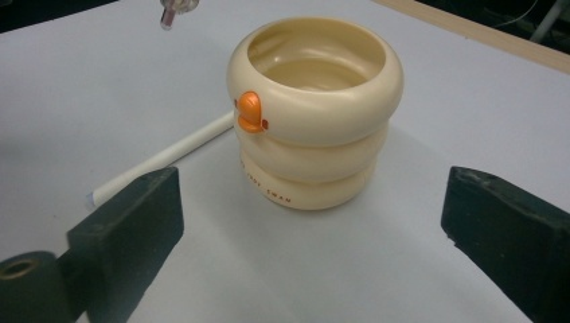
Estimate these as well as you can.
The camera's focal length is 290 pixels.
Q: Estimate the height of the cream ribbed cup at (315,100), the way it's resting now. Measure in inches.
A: 3.9 inches
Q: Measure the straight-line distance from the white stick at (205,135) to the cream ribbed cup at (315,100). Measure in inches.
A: 5.3 inches
